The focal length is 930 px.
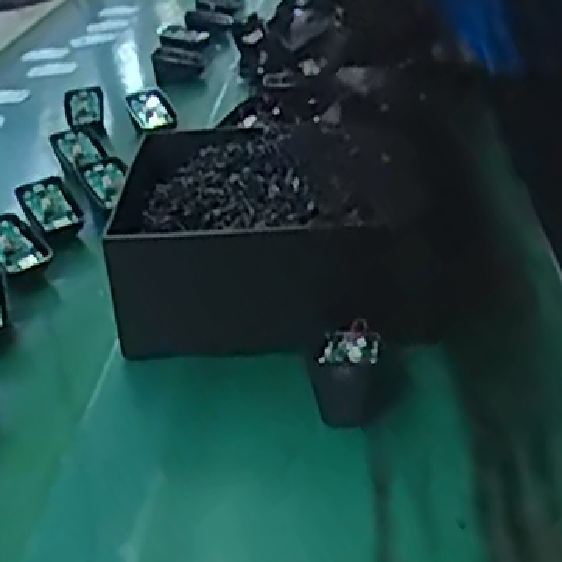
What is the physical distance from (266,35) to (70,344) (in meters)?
0.67

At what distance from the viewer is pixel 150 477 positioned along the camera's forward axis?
0.51 m

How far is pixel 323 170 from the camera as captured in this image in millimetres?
614

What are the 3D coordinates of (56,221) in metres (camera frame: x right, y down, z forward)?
(-0.186, -0.049, 0.768)

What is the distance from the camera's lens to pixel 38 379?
590 millimetres

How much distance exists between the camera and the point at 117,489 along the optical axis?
1.633 ft

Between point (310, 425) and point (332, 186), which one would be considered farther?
point (332, 186)

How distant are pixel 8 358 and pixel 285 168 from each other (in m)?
0.22

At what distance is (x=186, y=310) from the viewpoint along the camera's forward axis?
0.57 metres

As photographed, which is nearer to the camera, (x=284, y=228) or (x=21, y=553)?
(x=21, y=553)

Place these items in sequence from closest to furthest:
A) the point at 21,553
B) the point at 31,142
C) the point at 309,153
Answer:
the point at 21,553
the point at 309,153
the point at 31,142

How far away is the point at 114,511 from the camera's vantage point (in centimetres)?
48.1

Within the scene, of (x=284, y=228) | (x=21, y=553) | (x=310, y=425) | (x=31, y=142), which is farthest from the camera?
(x=31, y=142)

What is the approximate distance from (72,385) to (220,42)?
2.538ft

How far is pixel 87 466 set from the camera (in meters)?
0.52

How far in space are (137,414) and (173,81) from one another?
675 millimetres

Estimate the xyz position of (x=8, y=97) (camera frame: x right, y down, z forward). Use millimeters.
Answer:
(-353, -238, 1195)

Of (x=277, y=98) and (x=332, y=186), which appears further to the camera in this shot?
(x=277, y=98)

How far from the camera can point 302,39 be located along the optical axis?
106.9 cm

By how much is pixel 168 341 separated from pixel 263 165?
0.14 metres

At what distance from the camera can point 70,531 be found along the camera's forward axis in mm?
467

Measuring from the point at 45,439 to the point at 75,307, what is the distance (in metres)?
0.15

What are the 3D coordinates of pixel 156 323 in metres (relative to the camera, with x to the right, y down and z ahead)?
(-0.076, 0.026, 0.568)
